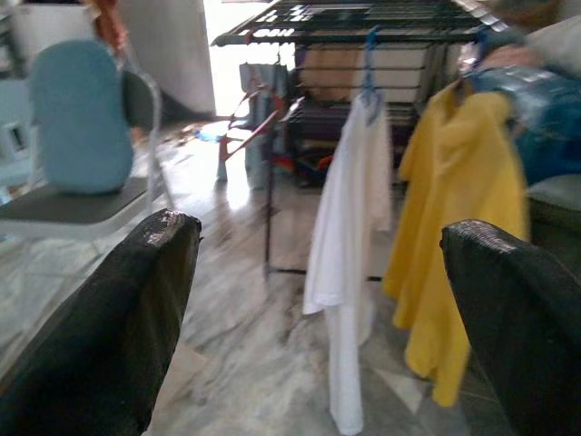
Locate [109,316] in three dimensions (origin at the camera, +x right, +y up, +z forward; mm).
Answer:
(-29, -17, 59)

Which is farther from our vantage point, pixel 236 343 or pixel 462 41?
pixel 236 343

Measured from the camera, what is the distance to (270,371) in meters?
0.96

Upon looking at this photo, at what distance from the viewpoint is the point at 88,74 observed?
1.00 meters

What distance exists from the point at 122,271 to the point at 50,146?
1.16 metres

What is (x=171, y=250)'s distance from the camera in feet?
0.25

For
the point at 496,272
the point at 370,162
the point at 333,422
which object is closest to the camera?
the point at 496,272

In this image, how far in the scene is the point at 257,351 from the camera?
1017 mm

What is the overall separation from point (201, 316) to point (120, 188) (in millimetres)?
451

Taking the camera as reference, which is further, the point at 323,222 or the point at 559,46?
the point at 559,46

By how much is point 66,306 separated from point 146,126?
107.6 cm

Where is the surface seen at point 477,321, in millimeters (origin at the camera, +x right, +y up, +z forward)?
(43, -25, 85)

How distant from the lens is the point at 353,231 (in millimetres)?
610

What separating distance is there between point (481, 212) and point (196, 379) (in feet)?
2.57

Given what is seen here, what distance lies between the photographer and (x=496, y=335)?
3.04 inches

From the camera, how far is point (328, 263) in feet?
1.95

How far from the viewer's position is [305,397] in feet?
2.93

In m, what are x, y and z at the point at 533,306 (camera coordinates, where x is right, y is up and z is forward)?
(0.044, -0.017, 0.066)

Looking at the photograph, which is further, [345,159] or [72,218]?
[72,218]

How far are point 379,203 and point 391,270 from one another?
36.3 centimetres

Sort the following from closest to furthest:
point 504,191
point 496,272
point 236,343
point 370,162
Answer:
point 496,272 → point 504,191 → point 370,162 → point 236,343

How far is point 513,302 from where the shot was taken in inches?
2.80

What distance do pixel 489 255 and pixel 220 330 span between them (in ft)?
3.59
